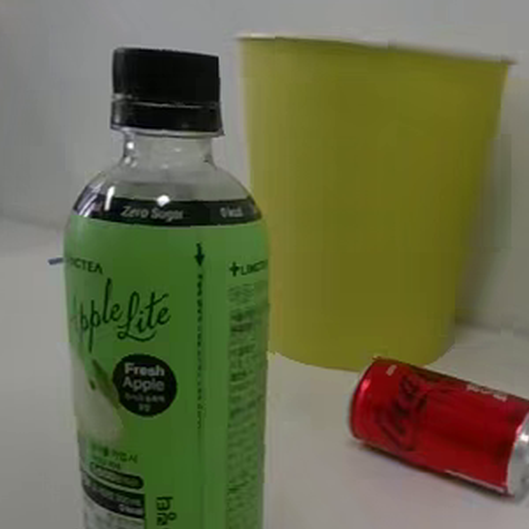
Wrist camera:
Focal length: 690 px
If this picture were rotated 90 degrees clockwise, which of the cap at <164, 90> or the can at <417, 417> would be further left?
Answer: the can
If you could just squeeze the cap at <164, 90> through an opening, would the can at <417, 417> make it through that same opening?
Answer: no
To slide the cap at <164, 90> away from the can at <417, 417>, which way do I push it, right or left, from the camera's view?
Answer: left
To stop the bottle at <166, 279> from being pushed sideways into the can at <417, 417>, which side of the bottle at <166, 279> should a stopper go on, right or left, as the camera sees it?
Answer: right
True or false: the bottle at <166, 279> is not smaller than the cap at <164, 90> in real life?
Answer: true
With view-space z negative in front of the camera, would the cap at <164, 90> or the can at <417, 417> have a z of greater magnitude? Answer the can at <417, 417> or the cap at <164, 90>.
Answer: the can
